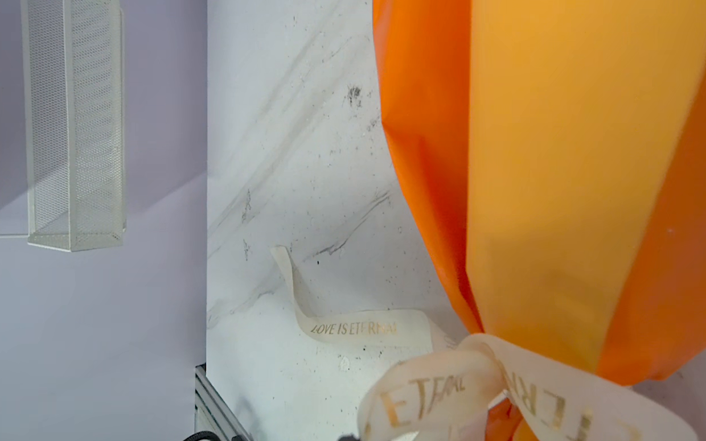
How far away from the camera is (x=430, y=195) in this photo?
16.8 cm

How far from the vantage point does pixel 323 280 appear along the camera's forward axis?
0.366 metres

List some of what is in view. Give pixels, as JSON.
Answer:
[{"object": "ribbon", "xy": [588, 418]}]

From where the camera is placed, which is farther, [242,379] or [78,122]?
[242,379]

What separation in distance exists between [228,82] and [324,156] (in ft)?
0.927

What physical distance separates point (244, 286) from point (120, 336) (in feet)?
0.924

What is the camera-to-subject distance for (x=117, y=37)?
1.656ft

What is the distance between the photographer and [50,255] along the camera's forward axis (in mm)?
572

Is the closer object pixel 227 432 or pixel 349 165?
pixel 349 165

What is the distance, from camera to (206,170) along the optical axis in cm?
64.7

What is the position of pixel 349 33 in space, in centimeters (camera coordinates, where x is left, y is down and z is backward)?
(0.3, -14.8, -33.1)

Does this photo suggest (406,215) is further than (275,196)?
No

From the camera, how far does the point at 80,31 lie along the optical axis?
1.488 feet

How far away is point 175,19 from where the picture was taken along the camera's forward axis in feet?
2.121

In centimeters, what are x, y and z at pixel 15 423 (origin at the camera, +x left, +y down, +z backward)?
(49.9, 28.1, -56.5)

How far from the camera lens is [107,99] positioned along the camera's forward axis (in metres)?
0.494

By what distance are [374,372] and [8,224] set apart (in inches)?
21.84

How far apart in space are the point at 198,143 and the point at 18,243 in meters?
0.288
